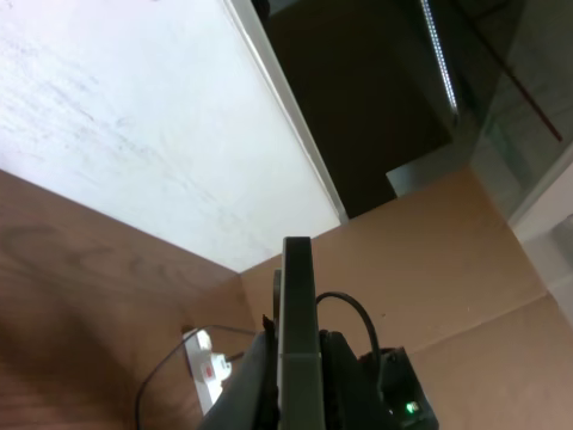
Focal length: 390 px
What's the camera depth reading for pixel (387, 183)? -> 1185 millimeters.
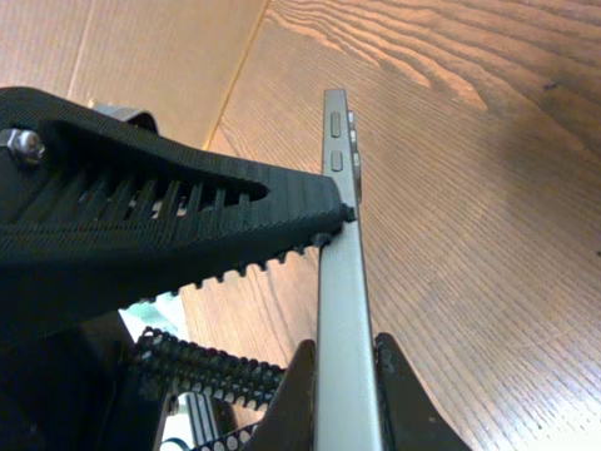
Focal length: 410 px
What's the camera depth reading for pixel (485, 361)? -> 214 millimeters.
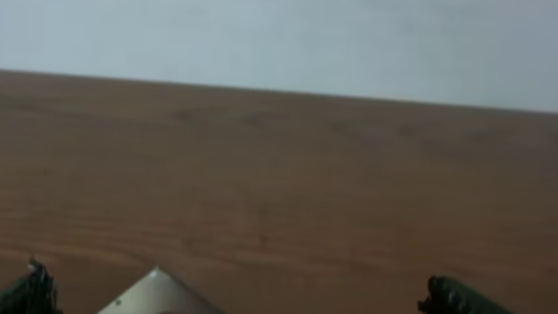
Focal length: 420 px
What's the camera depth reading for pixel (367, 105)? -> 623 millimeters.
